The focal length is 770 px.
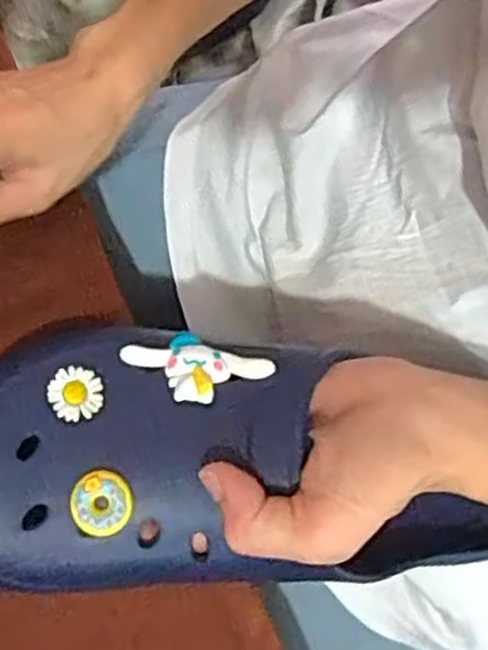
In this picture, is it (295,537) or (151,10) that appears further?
(151,10)

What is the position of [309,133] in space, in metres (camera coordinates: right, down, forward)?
(0.039, -0.117, 0.472)

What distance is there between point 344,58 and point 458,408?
28.0 centimetres

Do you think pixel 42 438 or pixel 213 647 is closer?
pixel 42 438

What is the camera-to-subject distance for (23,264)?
1.309 ft

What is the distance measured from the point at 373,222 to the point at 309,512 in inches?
8.56

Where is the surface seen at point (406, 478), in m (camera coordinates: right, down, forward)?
(0.054, 0.052, 0.290)

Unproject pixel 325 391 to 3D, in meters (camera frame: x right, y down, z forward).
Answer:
(0.031, 0.025, 0.328)

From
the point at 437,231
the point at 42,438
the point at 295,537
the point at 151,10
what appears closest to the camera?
the point at 295,537

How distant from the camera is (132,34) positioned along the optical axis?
364 millimetres

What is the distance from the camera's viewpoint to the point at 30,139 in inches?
13.18

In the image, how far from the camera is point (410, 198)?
438 mm

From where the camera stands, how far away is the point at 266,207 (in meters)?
0.495

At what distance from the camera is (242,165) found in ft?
1.623

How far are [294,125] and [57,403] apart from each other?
0.835 ft

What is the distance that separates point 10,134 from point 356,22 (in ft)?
0.928

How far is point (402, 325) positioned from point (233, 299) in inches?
4.30

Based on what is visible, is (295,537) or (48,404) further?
(48,404)

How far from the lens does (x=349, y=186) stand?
464 mm

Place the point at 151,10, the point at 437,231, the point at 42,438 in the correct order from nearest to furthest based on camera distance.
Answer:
the point at 42,438 → the point at 151,10 → the point at 437,231

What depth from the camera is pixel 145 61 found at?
0.366 meters

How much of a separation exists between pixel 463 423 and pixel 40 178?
0.208m

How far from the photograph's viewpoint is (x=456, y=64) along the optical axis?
437 millimetres
